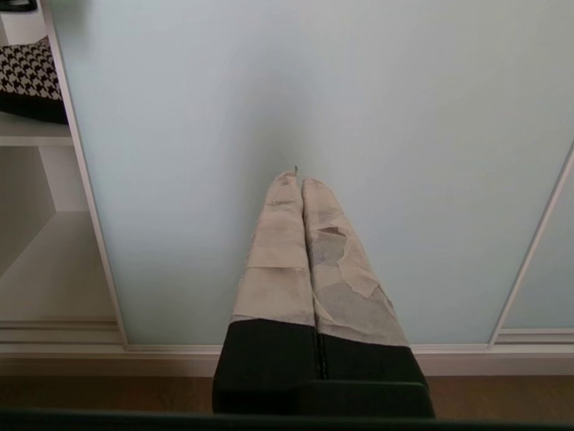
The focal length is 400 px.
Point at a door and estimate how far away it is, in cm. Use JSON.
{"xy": [297, 79], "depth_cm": 57.0}
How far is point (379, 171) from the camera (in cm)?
64.1
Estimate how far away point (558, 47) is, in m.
0.54
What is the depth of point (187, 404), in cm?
82.7
